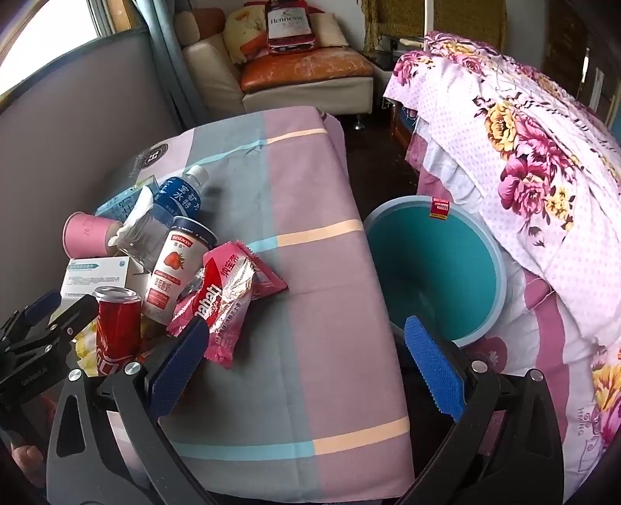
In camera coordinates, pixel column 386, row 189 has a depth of ninety-eight centimetres.
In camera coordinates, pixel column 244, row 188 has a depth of thirty-one centimetres.
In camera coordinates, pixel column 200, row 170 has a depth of twenty-nine centimetres.
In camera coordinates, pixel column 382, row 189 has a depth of ninety-nine centimetres.
